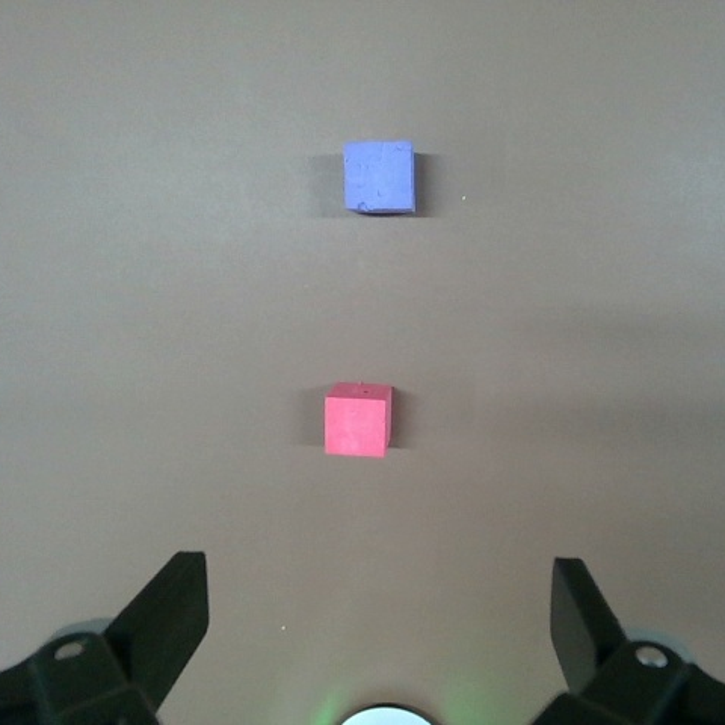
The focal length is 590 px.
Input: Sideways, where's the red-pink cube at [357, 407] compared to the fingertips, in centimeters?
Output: Left 4.9 cm.
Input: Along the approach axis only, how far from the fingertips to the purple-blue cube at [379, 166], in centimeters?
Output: 38.1 cm.
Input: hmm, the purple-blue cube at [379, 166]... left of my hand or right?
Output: Left.
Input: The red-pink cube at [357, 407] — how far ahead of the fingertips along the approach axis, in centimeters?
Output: 41.0 cm.
